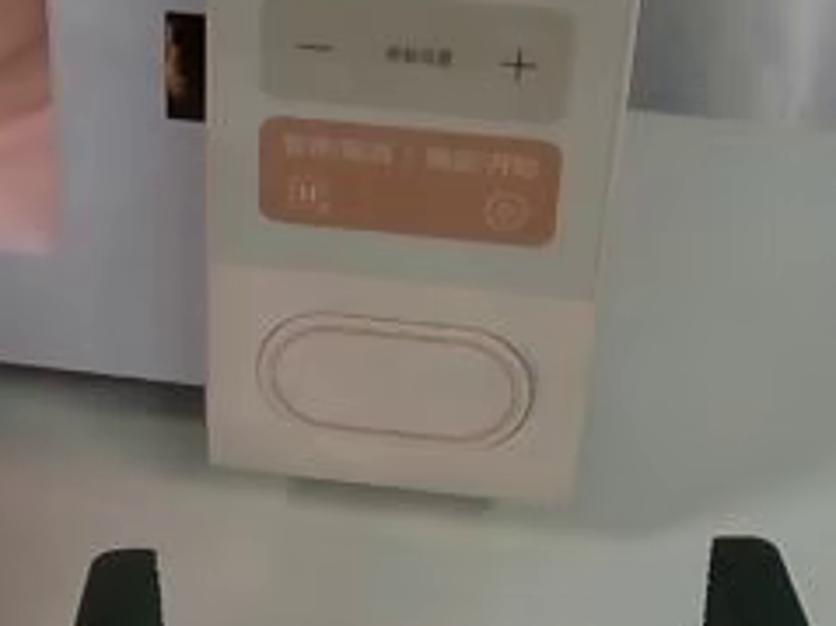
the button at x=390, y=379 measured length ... 2.3 in
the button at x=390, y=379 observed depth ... 11.4 in
